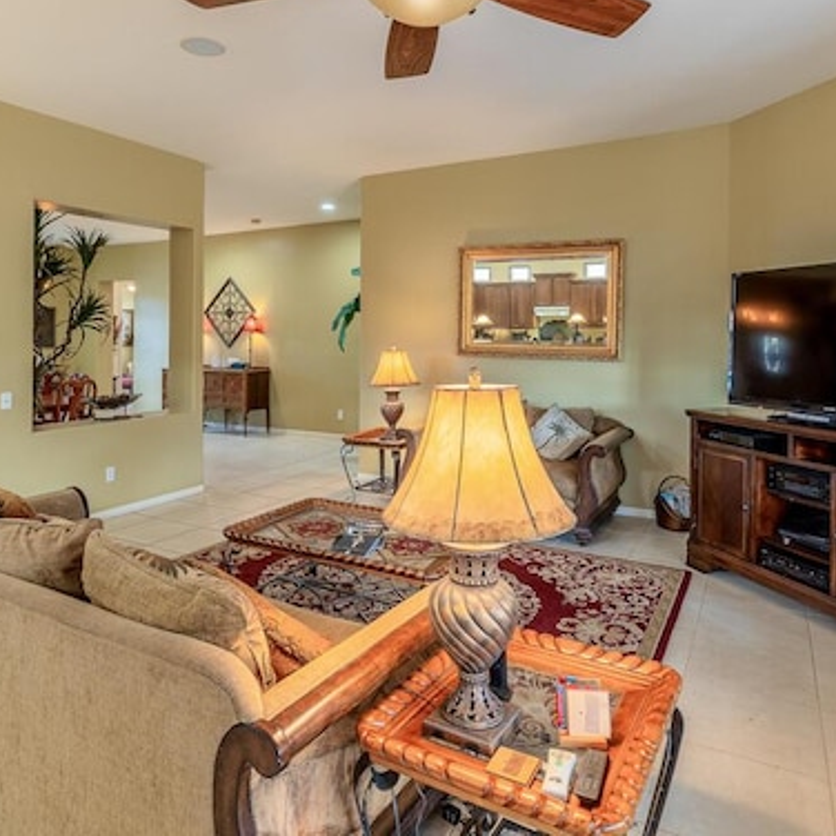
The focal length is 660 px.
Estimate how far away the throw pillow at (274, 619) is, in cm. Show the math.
Edges: (190, 558), (282, 679)
Physical size ~ 36.5 cm
Size in the image = sqrt((282 - 190)**2 + (679 - 558)**2) = 152 px
Depth = focal length * physical size / size in the image = 660 * 36.5 / 152 = 158.5 cm
